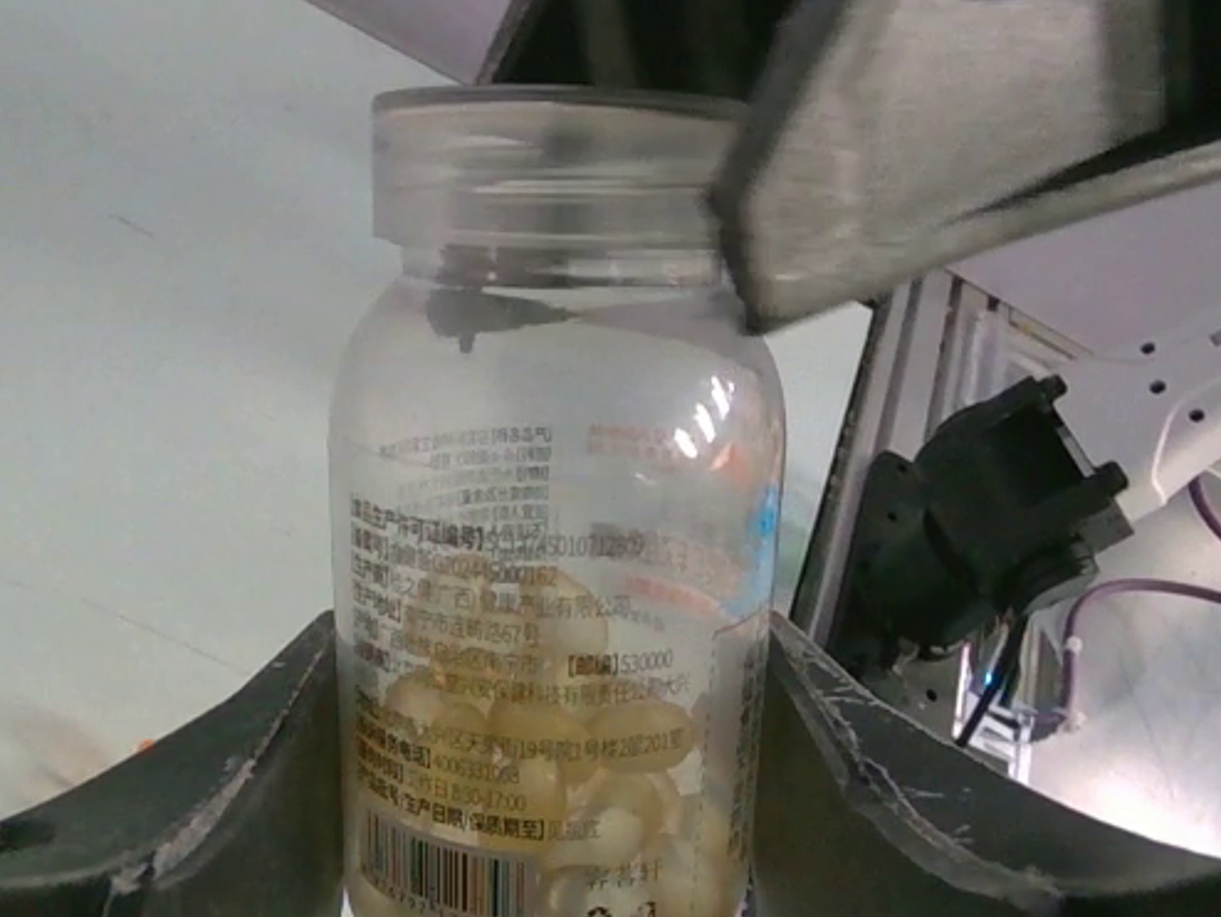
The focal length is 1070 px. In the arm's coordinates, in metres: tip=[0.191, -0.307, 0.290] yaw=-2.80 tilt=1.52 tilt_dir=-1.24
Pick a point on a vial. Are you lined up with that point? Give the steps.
Vial: at (557, 428)
Spot straight below the gripper: (564, 639)
Gap right in the image ≈ -0.017 m
Gap up in the image ≈ -0.010 m (measured parallel to the ground, though from here the point appears above the landing spot)
Image right, in the arm's axes = (cos(yaw), sin(yaw)) = (cos(-2.80), sin(-2.80)) = (-0.942, -0.335)
Image up, in the arm's axes = (-sin(yaw), cos(yaw)) = (0.335, -0.942)
Move = gap right × image right + gap up × image up = -0.017 × (-0.942, -0.335) + (-0.010) × (0.335, -0.942) = (0.013, 0.015) m
Goal = tip + move = (0.191, -0.307) + (0.013, 0.015) = (0.204, -0.292) m
Distance to move = √(0.013² + 0.015²) = 0.01985 m
Lined up (within 0.02 m)? 0.01985 < 0.02, so yes
